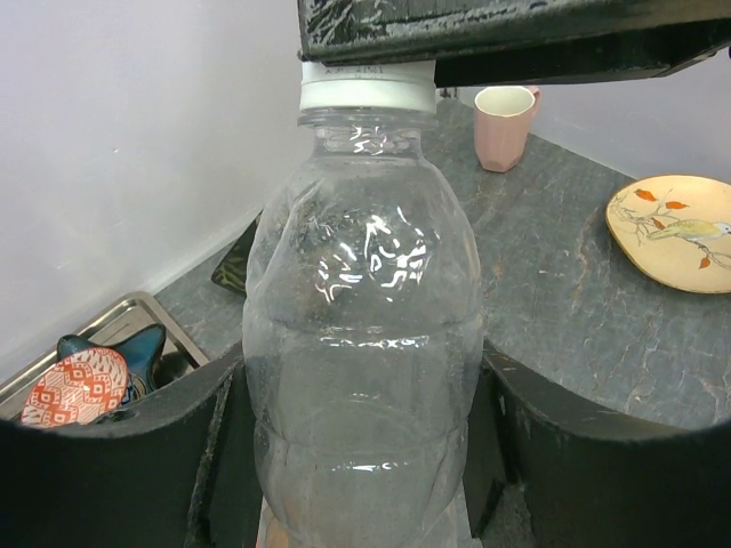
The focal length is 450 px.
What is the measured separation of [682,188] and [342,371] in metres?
0.697

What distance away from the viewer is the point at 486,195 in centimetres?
68.3

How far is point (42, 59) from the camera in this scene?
1.491 ft

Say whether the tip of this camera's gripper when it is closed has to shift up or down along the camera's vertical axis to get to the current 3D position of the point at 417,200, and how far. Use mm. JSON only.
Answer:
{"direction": "up", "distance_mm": 34}

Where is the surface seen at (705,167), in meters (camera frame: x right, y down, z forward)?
(0.471, -0.153, 0.626)

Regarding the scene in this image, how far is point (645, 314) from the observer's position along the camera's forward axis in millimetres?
528

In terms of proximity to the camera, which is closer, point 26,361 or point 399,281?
point 399,281

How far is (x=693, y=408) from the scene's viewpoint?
0.457 m

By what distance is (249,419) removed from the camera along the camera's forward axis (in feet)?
0.337

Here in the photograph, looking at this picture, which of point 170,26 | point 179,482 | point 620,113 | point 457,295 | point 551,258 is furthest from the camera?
point 620,113

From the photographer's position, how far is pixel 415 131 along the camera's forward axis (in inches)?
3.76

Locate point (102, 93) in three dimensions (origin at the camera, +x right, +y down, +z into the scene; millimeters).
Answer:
(-308, -208, 505)

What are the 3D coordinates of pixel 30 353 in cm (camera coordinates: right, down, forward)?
(-46.8, 10.7, 60.5)

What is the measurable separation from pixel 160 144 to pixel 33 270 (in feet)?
0.729

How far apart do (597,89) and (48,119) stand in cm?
73.2

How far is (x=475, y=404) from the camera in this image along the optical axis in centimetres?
10.8

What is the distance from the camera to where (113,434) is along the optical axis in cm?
6.2

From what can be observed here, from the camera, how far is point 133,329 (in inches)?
24.33

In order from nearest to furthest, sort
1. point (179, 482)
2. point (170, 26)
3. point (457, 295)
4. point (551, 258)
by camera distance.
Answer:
point (179, 482) < point (457, 295) < point (170, 26) < point (551, 258)

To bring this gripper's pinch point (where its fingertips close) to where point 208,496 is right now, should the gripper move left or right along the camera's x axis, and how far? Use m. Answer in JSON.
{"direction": "left", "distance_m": 0.027}

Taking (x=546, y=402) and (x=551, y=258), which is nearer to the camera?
(x=546, y=402)

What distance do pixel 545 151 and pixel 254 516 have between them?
2.428 ft

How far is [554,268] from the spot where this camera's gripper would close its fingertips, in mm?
498

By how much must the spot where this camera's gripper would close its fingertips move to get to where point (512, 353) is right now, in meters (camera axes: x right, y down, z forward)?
(0.165, 0.073, 0.373)

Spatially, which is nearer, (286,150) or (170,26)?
(170,26)

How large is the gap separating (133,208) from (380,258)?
612mm

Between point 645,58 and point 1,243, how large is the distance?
64.5 centimetres
